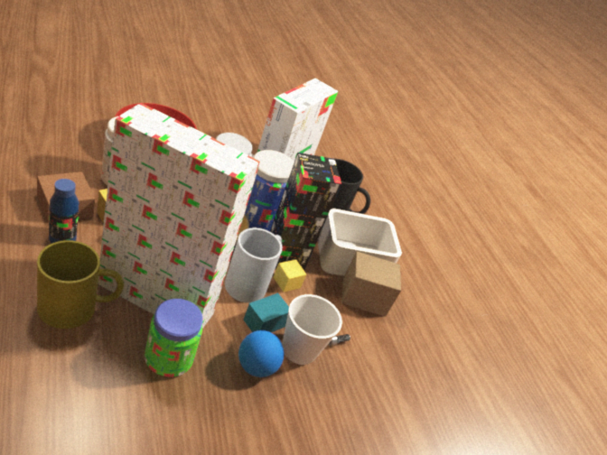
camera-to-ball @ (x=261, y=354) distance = 0.814 m.
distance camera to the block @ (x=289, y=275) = 0.982 m.
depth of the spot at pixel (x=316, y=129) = 1.226 m.
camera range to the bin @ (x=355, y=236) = 1.150 m.
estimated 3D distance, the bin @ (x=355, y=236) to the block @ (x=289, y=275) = 0.220 m.
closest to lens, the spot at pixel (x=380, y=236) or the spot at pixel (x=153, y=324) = The spot at pixel (x=153, y=324).
